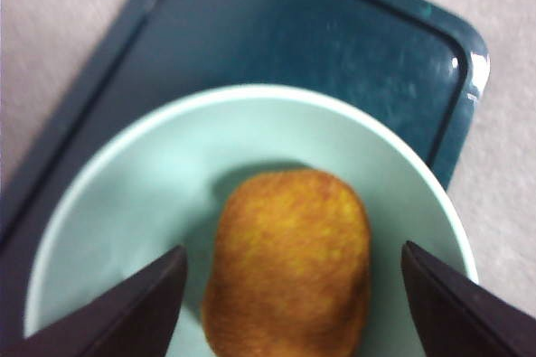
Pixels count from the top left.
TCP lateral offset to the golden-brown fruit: 3 mm left.
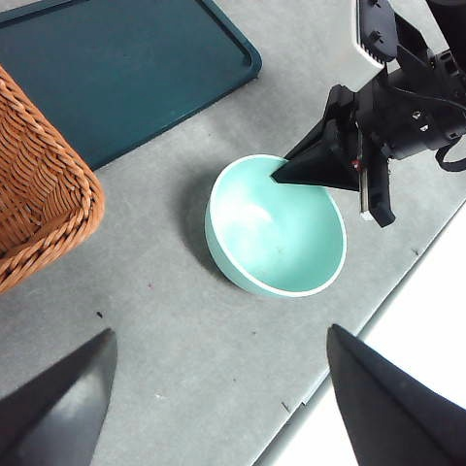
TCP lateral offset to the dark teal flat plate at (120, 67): 96 mm left.
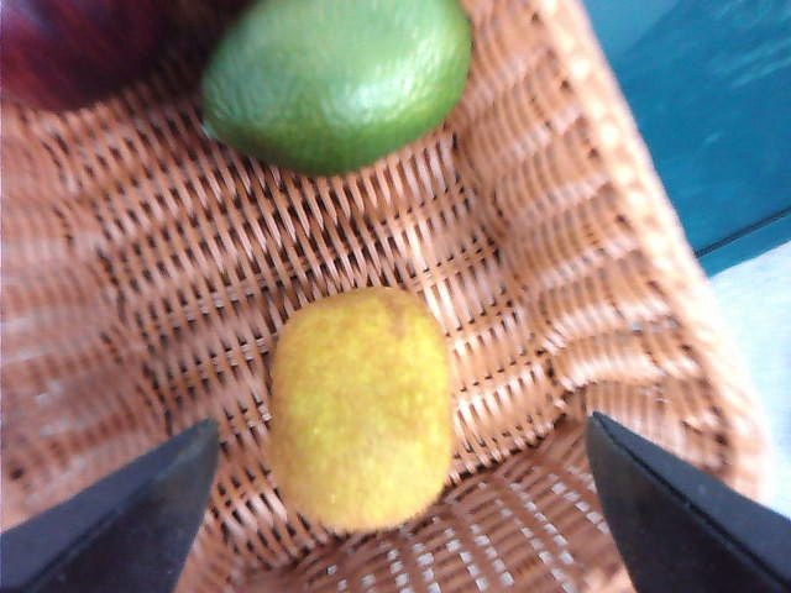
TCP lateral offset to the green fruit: 19 mm left.
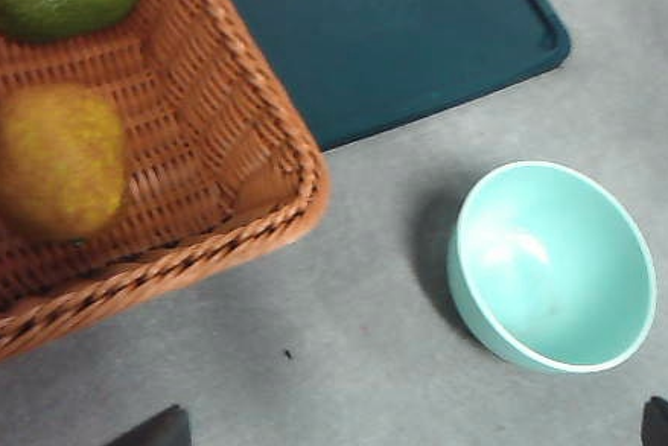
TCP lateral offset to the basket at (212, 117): 106 mm left.
